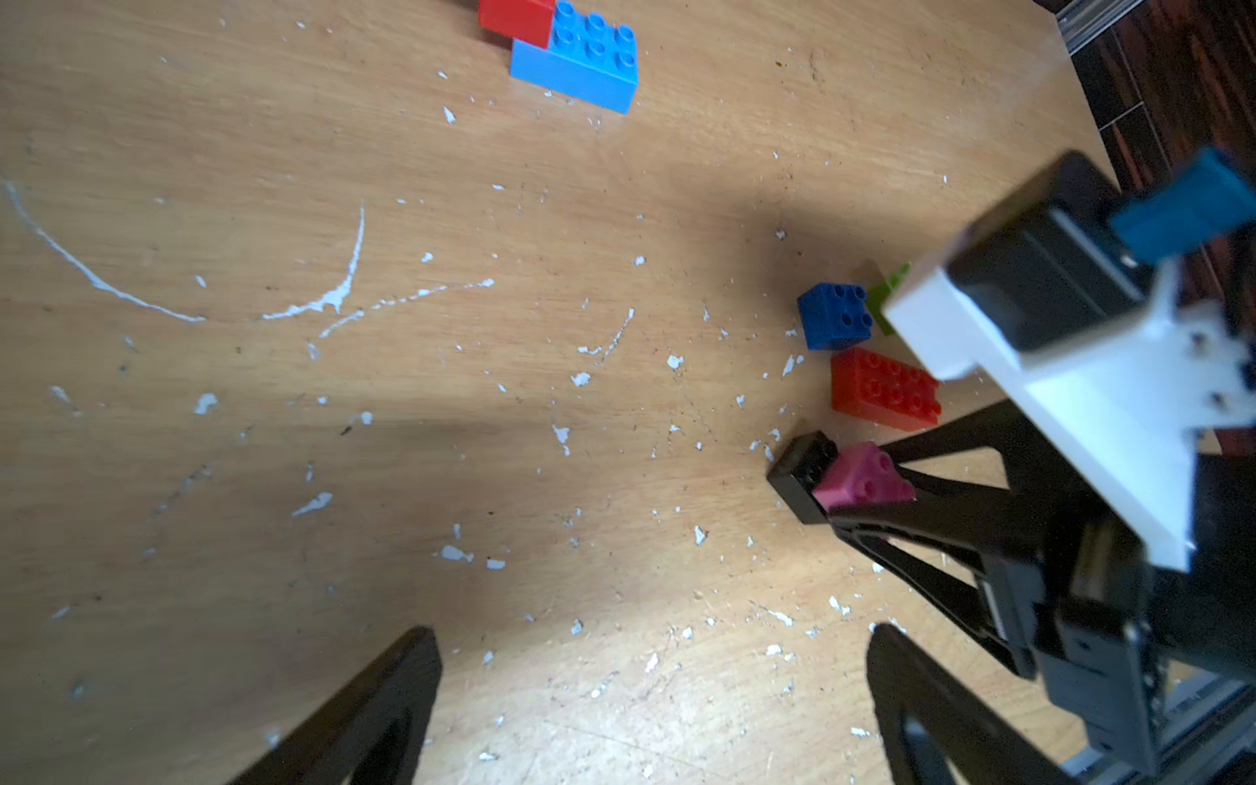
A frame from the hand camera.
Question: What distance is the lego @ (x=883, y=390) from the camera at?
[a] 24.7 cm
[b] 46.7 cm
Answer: [a] 24.7 cm

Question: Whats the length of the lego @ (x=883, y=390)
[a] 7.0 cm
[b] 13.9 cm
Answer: [a] 7.0 cm

